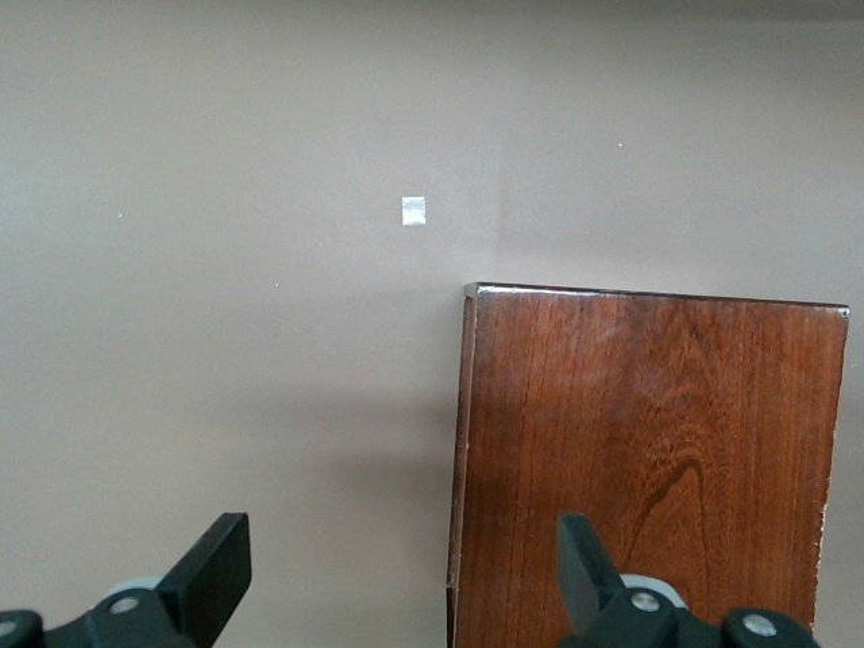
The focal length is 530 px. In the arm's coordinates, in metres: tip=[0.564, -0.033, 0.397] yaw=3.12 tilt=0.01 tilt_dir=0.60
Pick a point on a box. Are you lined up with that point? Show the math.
Box: pixel (647, 459)
Where the gripper would land: (431, 351)
Offset right in the picture ≈ 0.153 m
Offset up in the picture ≈ -0.050 m
Picture right, in the arm's axes = (cos(yaw), sin(yaw)) = (cos(3.12), sin(3.12)) = (-1.000, 0.022)
Picture up, in the arm's axes = (-sin(yaw), cos(yaw)) = (-0.022, -1.000)
Move = offset right × picture right + offset up × picture up = 0.153 × (-1.000, 0.022) + (-0.050) × (-0.022, -1.000) = (-0.152, 0.053) m
Target = tip + move = (0.564, -0.033) + (-0.152, 0.053) = (0.412, 0.020) m
Distance to move = √((-0.152)² + 0.053²) = 0.161 m
Lined up (within 0.02 m)? 0.161 ≥ 0.02, so no
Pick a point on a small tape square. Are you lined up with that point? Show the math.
Small tape square: pixel (412, 211)
Where the gripper would land: (431, 351)
Offset right in the picture ≈ -0.018 m
Offset up in the picture ≈ 0.150 m
Picture right, in the arm's axes = (cos(yaw), sin(yaw)) = (cos(3.12), sin(3.12)) = (-1.000, 0.022)
Picture up, in the arm's axes = (-sin(yaw), cos(yaw)) = (-0.022, -1.000)
Move = offset right × picture right + offset up × picture up = -0.018 × (-1.000, 0.022) + 0.150 × (-0.022, -1.000) = (0.015, -0.150) m
Target = tip + move = (0.564, -0.033) + (0.015, -0.150) = (0.579, -0.183) m
Distance to move = √(0.015² + (-0.150)²) = 0.151 m
Lined up (within 0.02 m)? 0.151 ≥ 0.02, so no
